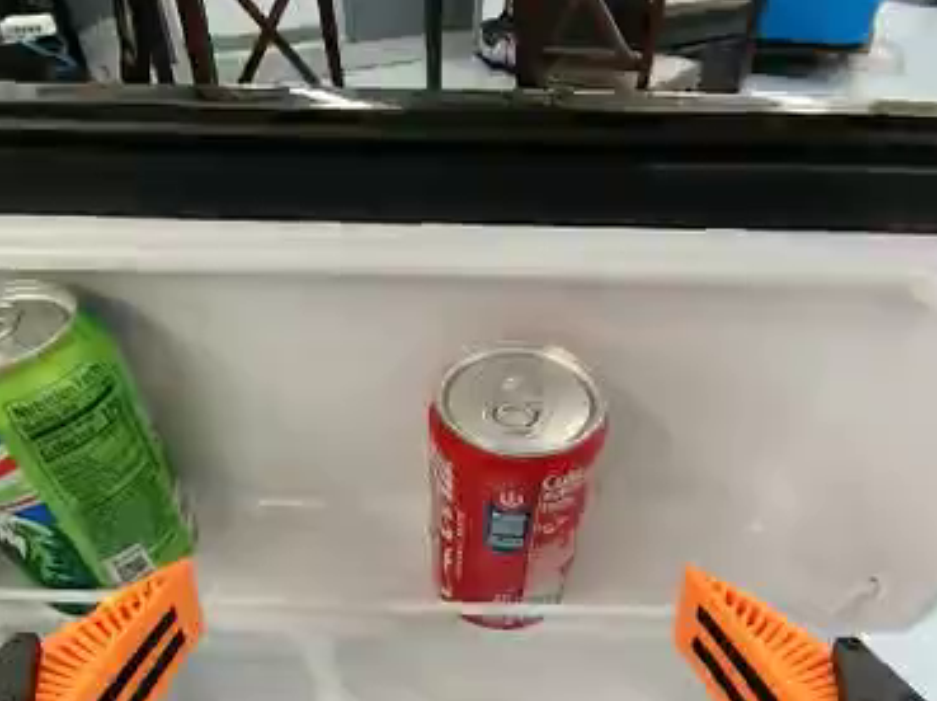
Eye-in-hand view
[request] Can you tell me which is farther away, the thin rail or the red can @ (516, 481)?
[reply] The thin rail
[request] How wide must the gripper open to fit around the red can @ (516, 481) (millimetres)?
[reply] 51 mm
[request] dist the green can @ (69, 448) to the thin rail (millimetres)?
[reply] 98 mm
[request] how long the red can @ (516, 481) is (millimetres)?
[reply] 90 mm
